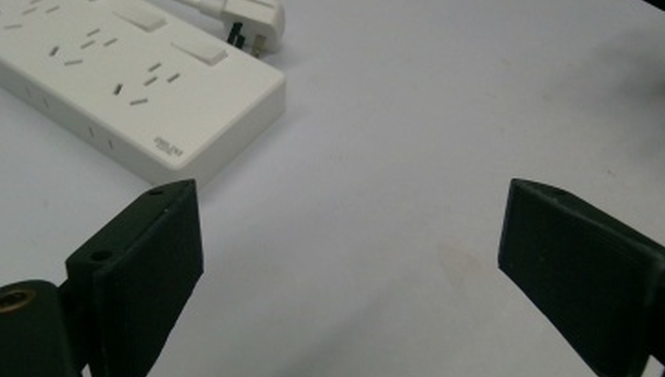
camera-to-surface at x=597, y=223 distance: 0.077 metres
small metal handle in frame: False
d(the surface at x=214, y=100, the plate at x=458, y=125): Not in the image
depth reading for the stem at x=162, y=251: Not in frame
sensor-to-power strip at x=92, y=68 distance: 0.196 metres
